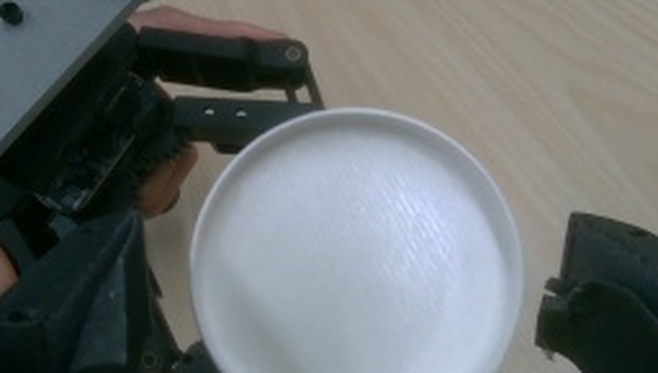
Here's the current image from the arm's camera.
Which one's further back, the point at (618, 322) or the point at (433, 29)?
the point at (433, 29)
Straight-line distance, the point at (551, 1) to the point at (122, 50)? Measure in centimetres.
25.7 centimetres
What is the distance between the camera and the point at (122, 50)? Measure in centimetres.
17.3 centimetres
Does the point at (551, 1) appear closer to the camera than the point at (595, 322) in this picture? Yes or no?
no
